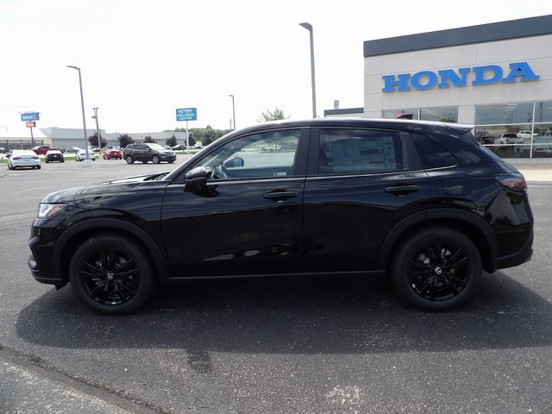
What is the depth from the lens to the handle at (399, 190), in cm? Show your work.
Edge pixels: (384, 191), (419, 188)
Real size across the view ~ 27.5 cm
Apparent size = sqrt((419 - 384)**2 + (191 - 188)**2) = 35 px
Focal length ~ 380 px
Depth = focal length * real size / apparent size = 380 * 27.5 / 35 = 298.6 cm
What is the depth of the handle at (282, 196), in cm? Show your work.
Edge pixels: (262, 196), (298, 194)
Real size across the view ~ 28.2 cm
Apparent size = sqrt((298 - 262)**2 + (196 - 194)**2) = 36 px
Depth = focal length * real size / apparent size = 380 * 28.2 / 36 = 297.7 cm
